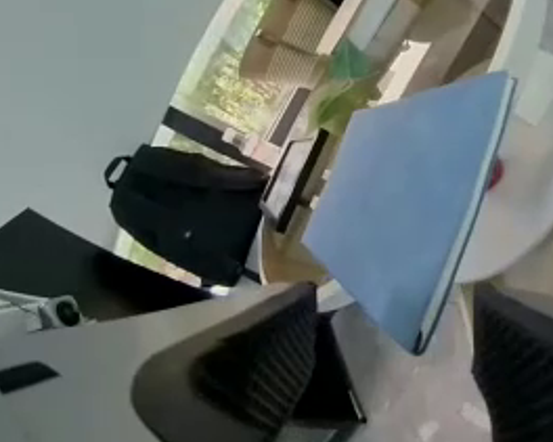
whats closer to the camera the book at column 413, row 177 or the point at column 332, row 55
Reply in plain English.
It's the book at column 413, row 177.
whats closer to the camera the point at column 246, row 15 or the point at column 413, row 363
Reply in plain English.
It's the point at column 413, row 363.
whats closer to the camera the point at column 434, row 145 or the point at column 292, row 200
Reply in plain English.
It's the point at column 434, row 145.
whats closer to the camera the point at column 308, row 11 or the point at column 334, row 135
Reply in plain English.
It's the point at column 334, row 135.
